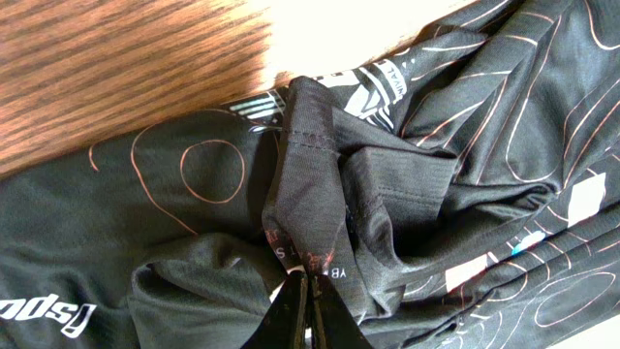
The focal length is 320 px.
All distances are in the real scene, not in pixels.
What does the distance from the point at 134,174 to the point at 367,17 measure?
0.104 metres

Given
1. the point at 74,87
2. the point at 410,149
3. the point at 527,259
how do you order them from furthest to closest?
the point at 527,259, the point at 410,149, the point at 74,87

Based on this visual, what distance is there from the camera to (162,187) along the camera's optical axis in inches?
4.85

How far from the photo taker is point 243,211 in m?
0.133

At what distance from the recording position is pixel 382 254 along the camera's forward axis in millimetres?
130

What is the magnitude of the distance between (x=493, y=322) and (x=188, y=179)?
0.221 m

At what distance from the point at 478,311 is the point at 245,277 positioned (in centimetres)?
14.0

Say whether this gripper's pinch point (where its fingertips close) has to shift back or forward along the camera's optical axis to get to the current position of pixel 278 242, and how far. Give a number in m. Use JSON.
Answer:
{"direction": "forward", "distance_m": 0.019}

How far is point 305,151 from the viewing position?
0.111 metres

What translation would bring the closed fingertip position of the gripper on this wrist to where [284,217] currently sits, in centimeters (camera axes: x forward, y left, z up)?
(1.5, 0.8, 1.9)

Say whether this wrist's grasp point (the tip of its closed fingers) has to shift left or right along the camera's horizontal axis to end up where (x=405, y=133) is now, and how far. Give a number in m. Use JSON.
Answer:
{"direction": "right", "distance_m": 0.040}

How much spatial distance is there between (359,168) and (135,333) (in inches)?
5.26

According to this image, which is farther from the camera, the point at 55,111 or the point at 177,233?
the point at 177,233

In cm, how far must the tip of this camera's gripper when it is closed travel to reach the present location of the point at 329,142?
4.9

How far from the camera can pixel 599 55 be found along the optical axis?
0.436 ft

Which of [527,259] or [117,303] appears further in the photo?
[527,259]

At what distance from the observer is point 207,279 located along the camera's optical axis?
13.9cm

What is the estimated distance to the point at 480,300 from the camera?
0.604 ft

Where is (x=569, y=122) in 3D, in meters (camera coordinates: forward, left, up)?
(0.146, -0.121, 0.025)

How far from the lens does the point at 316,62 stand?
117 millimetres

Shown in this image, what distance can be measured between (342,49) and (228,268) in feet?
0.328

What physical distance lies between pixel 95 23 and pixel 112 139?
0.038 m

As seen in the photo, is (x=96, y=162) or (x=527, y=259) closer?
(x=96, y=162)

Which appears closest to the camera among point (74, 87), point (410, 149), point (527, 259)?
point (74, 87)

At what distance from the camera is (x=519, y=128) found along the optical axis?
0.469 feet

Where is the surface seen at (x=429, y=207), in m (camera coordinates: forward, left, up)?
(0.143, -0.054, -0.015)

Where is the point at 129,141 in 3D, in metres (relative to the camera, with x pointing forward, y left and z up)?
(0.113, 0.066, 0.012)
